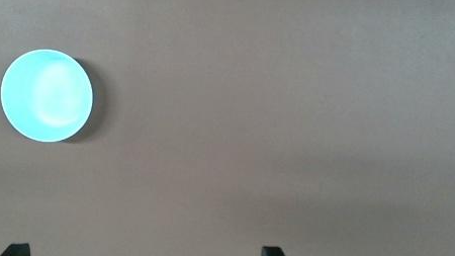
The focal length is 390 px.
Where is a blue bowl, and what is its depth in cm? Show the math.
Pixel: (46, 91)
Opposite edges: (1, 95), (92, 95)
Apparent size = 92 - 1 = 91 px
Actual size ≈ 11.7 cm
Depth = focal length · actual size / apparent size = 390 · 11.7 / 91 = 50.1 cm
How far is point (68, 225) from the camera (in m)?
0.567
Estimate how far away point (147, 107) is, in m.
0.543
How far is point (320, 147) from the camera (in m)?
0.540
